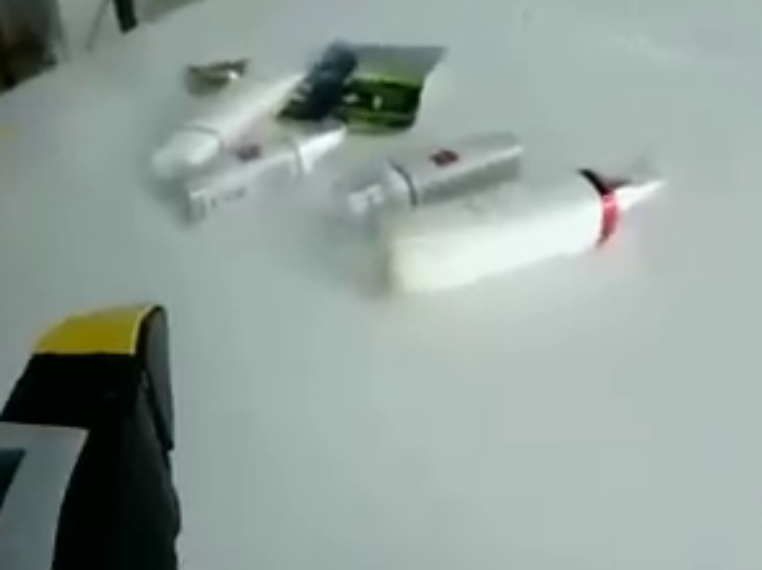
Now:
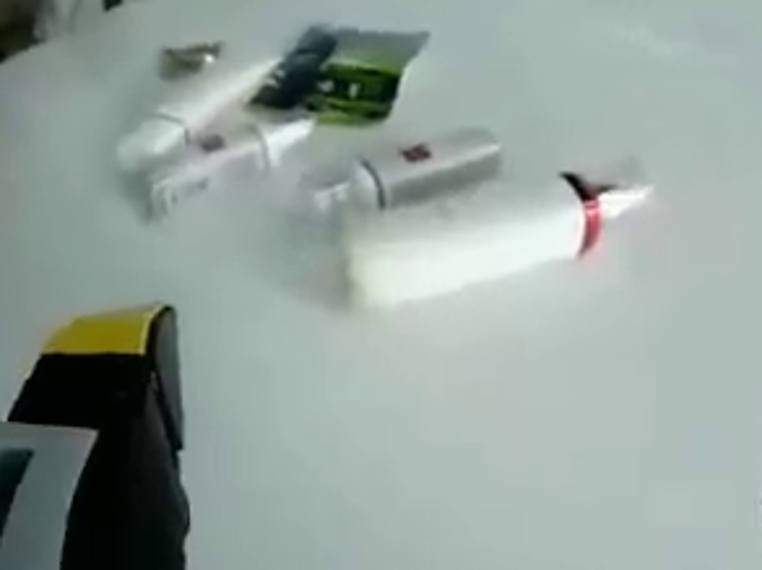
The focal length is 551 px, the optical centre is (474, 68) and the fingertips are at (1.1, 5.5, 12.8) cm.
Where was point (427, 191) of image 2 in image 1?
[455, 191]
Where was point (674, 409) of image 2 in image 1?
[690, 388]
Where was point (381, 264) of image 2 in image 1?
[417, 258]
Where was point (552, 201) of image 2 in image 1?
[572, 196]
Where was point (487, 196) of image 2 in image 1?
[511, 194]
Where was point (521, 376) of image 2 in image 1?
[548, 356]
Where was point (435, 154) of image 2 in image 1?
[462, 157]
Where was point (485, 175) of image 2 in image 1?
[506, 175]
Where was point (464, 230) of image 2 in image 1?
[492, 224]
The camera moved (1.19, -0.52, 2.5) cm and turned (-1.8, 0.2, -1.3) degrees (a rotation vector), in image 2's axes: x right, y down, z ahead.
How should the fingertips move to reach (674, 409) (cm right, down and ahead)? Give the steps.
In image 1: (690, 388)
Lens distortion: too large to triangulate
Estimated depth ≈ 19.6 cm
Right of the camera ≈ 8.8 cm
Down from the camera ≈ 14.9 cm
Offset = (right, down, depth) - fingertips = (8.8, 14.9, 19.6) - (1.1, 5.5, 12.8) = (7.7, 9.4, 6.8) cm
Between the fingers? no
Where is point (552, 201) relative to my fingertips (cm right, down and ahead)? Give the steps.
In image 1: (572, 196)
Lens distortion: small
Without the rotation = (572, 196) rotated by (1.8, -0.2, 1.3) degrees = (567, 180)
Shift in y = 180 - 201 = -21 px
Pixels from centre = 180 - 68 = 112 px
Depth = (focal length × move down - pixels from centre × move ahead) / shift = (551 × (-0.52) - 112 × 2.5) / (-21) = (-286.52 - 280) / (-21) = -566.52 / (-21) = 27.0 cm
Right of the camera ≈ 3.9 cm
Down from the camera ≈ 6.7 cm
Offset = (right, down, depth) - fingertips = (3.9, 6.7, 27.0) - (1.1, 5.5, 12.8) = (2.8, 1.2, 14.2) cm
Between the fingers? no
